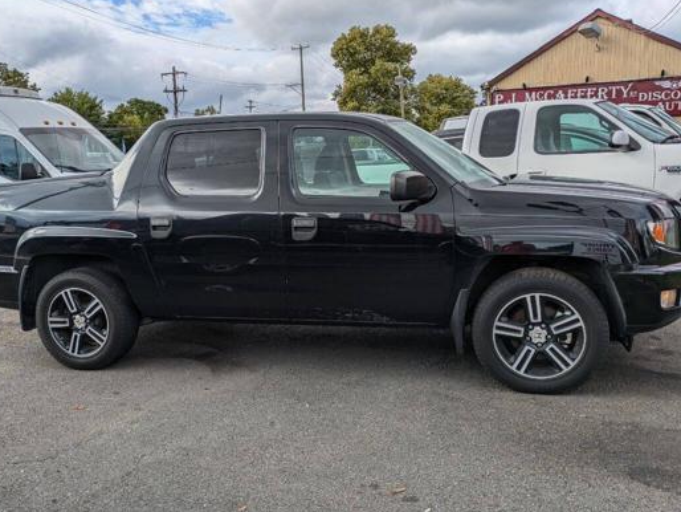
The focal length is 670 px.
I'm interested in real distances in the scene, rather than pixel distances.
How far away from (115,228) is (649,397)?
3.61 metres

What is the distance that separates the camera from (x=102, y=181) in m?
4.89

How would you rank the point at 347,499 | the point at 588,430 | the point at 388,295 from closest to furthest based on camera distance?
the point at 347,499
the point at 588,430
the point at 388,295

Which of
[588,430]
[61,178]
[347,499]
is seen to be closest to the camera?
[347,499]

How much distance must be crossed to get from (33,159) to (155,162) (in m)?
6.15

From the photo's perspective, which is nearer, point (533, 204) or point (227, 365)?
point (533, 204)

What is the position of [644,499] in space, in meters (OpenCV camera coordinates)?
(1.31, 1.05, 2.94)

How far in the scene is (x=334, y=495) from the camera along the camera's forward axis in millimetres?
3019

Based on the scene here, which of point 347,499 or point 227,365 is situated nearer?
point 347,499

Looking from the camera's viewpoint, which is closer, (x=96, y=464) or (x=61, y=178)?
(x=96, y=464)

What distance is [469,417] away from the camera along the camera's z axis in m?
3.88

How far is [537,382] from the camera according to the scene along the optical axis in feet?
13.6

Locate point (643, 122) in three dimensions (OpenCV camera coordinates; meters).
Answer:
(3.36, -1.48, 7.61)

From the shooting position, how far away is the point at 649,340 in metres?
5.35

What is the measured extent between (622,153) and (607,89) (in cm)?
1908

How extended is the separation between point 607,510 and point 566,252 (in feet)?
5.19

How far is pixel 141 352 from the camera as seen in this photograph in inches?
210

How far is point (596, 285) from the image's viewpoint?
4.15m

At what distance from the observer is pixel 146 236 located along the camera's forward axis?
456cm

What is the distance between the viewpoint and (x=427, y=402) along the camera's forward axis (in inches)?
162

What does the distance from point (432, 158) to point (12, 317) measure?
4.64 meters

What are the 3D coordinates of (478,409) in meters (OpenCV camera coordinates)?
(0.82, 0.90, 3.99)

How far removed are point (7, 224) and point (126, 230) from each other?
1024 millimetres
